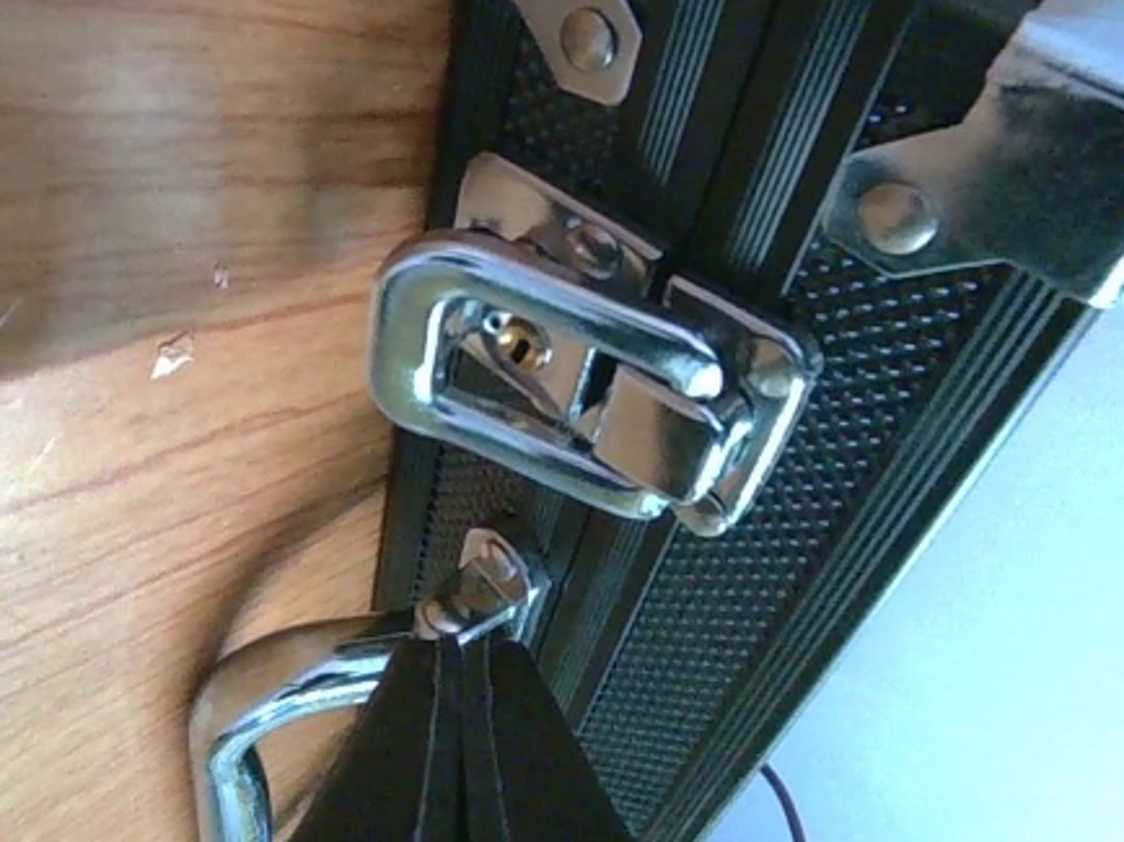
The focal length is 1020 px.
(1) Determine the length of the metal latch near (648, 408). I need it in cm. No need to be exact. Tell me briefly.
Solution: About 4 cm.
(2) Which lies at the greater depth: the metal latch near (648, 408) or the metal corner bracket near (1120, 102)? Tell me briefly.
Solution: I'd go with the metal latch.
